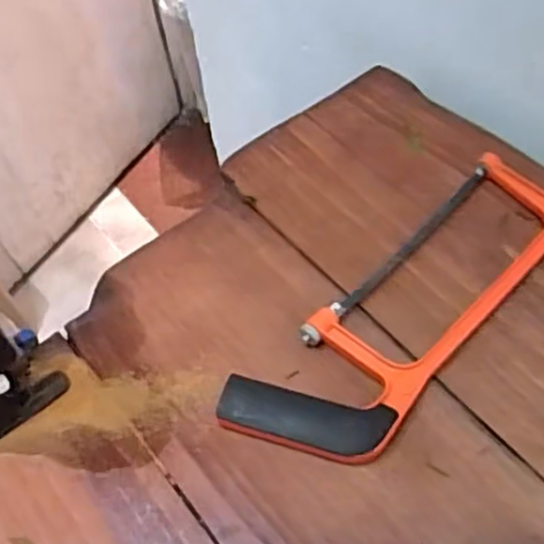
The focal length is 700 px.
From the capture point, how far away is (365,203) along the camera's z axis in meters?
0.485

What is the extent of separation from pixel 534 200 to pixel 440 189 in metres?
0.061

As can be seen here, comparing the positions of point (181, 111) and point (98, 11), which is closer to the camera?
point (98, 11)

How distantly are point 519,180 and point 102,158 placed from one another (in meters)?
1.460

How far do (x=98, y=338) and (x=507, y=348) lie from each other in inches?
9.73

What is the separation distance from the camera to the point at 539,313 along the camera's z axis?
0.425 meters

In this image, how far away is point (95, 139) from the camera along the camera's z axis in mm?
1739

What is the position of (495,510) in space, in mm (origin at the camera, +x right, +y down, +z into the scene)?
(116, 123, 361)

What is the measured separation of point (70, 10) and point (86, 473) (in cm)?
133.2

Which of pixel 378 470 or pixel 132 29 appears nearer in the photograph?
pixel 378 470

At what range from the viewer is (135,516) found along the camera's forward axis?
0.374m

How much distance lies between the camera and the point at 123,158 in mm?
1849

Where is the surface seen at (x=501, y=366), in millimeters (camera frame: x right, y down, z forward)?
(132, 54, 406)

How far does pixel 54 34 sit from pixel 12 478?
51.32 inches

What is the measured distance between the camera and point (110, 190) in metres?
1.848

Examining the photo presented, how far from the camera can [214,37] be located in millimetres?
857

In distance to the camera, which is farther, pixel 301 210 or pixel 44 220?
pixel 44 220

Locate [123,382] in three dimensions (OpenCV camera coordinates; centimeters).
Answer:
(-8.9, 6.6, 41.9)

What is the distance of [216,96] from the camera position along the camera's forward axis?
92.7 centimetres

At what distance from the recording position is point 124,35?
1.662 metres

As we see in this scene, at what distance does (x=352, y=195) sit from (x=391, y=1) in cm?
18.0

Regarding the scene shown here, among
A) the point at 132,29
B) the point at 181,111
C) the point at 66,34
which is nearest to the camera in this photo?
the point at 66,34

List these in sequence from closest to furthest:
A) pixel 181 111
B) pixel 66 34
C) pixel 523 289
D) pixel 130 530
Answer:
pixel 130 530
pixel 523 289
pixel 66 34
pixel 181 111
